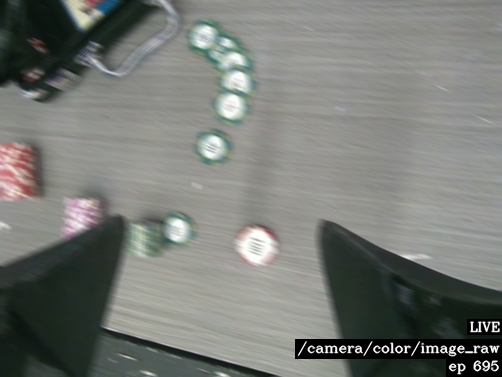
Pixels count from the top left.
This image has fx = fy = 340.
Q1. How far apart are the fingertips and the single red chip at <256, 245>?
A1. Estimated at 218 millimeters.

